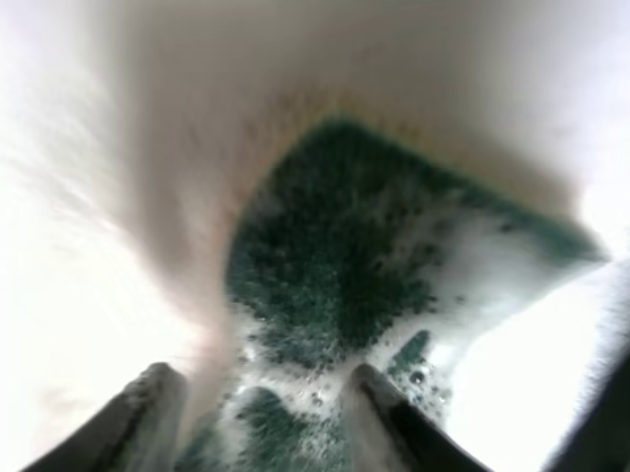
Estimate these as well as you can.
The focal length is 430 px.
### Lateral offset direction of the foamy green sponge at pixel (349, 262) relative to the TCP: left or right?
I'm going with right.

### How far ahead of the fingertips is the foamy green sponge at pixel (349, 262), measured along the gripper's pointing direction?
1.1 cm more.

